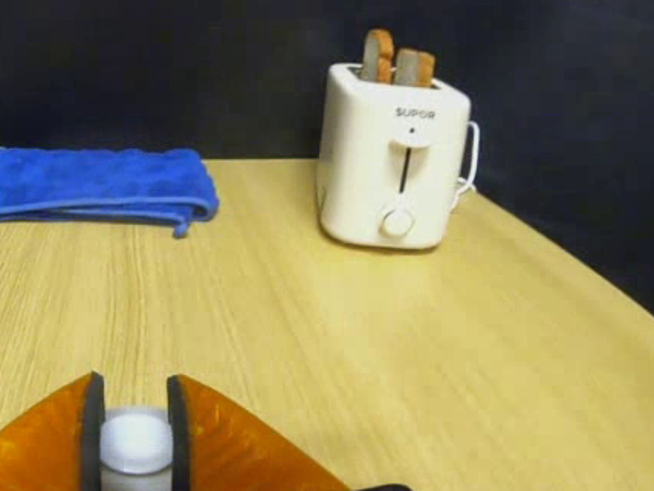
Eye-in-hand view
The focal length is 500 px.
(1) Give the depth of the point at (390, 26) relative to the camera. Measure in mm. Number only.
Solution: 586
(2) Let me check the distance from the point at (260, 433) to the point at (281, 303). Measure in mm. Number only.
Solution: 252
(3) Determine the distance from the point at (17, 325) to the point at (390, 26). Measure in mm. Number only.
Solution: 574
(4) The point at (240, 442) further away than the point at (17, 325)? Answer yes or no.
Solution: no
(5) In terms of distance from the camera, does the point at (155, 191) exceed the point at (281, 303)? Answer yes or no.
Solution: yes
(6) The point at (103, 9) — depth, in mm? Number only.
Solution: 455
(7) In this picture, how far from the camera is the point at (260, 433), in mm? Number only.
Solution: 119
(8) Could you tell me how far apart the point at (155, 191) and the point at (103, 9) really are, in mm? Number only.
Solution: 256
